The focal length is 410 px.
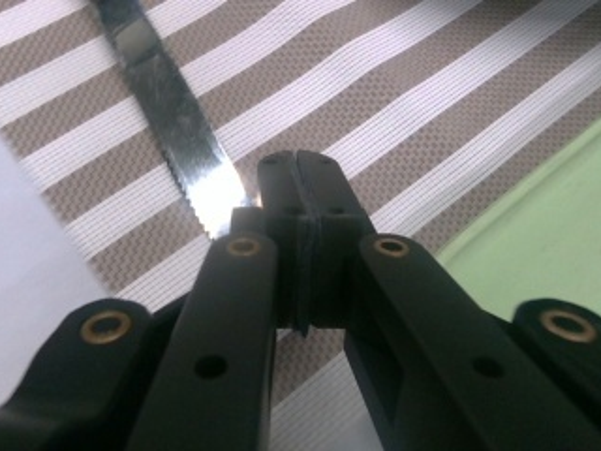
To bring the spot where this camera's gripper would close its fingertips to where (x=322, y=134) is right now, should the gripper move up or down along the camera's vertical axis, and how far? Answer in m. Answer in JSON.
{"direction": "up", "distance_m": 0.021}

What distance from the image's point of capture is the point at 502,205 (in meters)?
0.116

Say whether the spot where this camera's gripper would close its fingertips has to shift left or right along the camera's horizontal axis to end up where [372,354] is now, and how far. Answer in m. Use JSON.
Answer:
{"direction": "right", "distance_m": 0.017}

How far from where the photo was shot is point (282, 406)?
0.098 meters

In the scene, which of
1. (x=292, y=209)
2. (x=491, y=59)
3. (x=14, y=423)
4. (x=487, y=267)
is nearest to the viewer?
(x=14, y=423)

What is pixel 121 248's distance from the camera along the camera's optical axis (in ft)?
0.333

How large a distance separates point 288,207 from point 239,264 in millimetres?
19

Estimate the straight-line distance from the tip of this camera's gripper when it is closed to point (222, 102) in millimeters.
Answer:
37

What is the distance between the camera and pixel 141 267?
0.101 metres

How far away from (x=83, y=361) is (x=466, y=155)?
11.0 cm

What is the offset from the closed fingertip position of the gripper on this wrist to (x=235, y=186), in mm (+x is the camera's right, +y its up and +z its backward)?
(-13, 6, -2)

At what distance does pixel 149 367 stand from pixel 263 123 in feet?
0.250

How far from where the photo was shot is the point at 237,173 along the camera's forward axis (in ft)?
0.364

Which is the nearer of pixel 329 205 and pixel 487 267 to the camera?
pixel 329 205

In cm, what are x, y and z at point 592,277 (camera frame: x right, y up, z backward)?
(7.6, -1.4, -11.3)

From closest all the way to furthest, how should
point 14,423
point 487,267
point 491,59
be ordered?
point 14,423 → point 487,267 → point 491,59

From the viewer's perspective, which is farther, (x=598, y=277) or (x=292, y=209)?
(x=598, y=277)

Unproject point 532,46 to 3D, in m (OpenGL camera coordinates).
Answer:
(0.074, 0.057, -0.136)

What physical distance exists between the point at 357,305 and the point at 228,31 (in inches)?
3.56

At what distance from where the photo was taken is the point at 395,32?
130 mm

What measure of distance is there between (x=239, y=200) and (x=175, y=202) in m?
0.017

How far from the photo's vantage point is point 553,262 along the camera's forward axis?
4.44 inches

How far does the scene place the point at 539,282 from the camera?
0.111 metres

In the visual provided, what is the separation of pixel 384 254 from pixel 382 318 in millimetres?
13

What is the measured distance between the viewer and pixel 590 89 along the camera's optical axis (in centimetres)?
13.4

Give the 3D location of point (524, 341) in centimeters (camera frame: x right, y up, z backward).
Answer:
(3.4, -1.8, -6.5)
